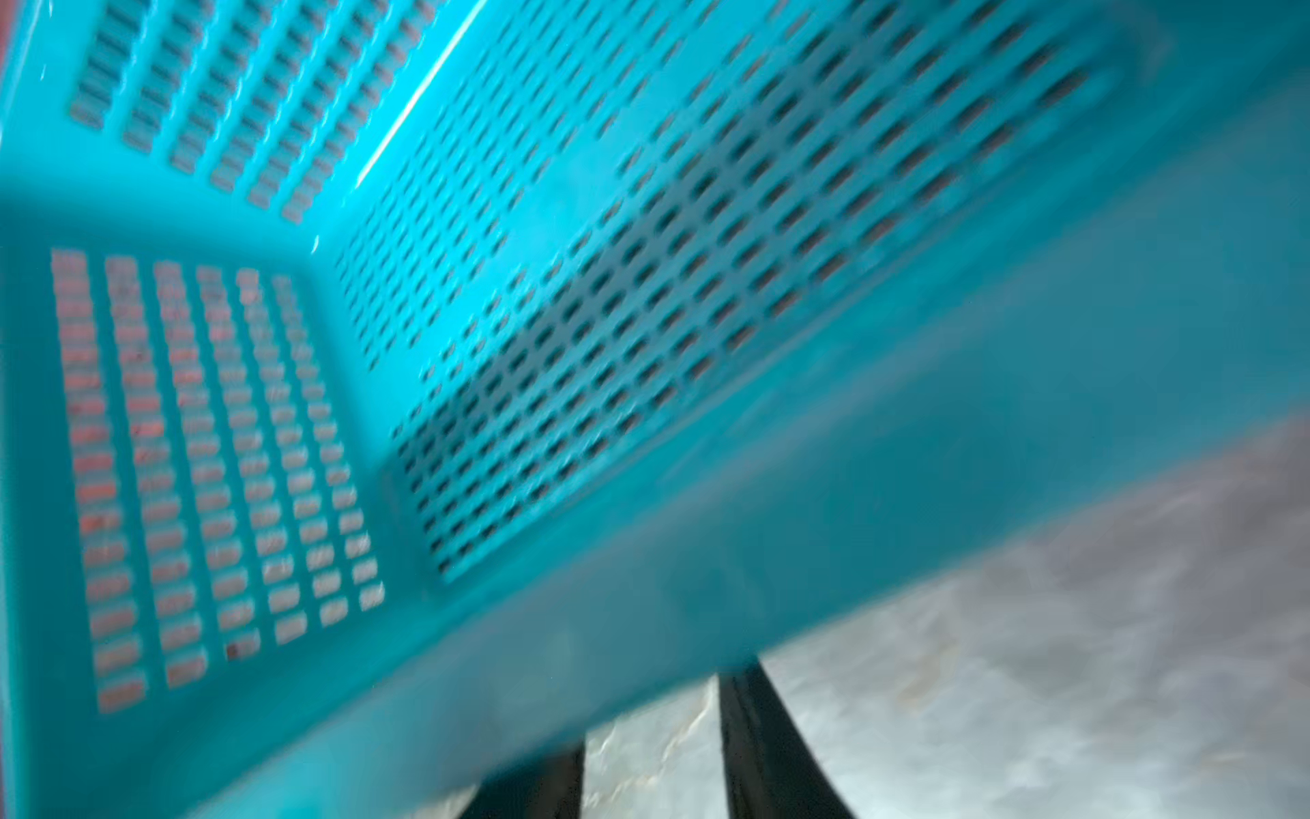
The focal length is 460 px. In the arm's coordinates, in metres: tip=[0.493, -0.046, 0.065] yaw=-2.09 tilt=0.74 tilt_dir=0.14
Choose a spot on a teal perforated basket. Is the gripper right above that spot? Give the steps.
Teal perforated basket: pixel (543, 339)
Where the gripper would land: (732, 599)
Offset right in the image: about -0.073 m
Offset up in the image: about 0.081 m
Image right, in the arm's axes = (cos(yaw), sin(yaw)) = (cos(-2.09), sin(-2.09)) = (-0.496, -0.868)
Image up, in the arm's axes = (-sin(yaw), cos(yaw)) = (0.868, -0.496)
Move = offset right * image right + offset up * image up = -0.073 * (-0.496, -0.868) + 0.081 * (0.868, -0.496) = (0.107, 0.023) m
Target = tip + move = (0.493, -0.046) + (0.107, 0.023) = (0.600, -0.023) m
Distance to move = sqrt(0.107^2 + 0.023^2) = 0.109 m
Lined up (within 0.02 m)? 0.109 >= 0.02, so no
